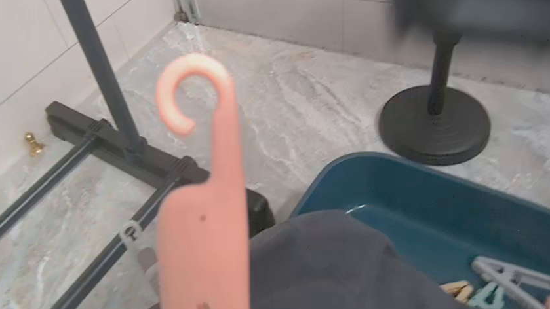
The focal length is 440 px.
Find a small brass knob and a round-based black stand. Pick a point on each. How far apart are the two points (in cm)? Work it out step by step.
Small brass knob: pixel (31, 141), depth ≈ 64.4 cm
Round-based black stand: pixel (434, 127), depth ≈ 48.4 cm
Difference in the image plane ≈ 51.0 cm
Depth difference = 64.4 - 48.4 = 16.0 cm
Distance = sqrt(difference in the image plane^2 + depth difference^2) = sqrt(51.0^2 + 16.0^2) = 53.5 cm
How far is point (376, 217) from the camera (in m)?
0.439
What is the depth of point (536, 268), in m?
0.368
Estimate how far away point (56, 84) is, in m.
0.672
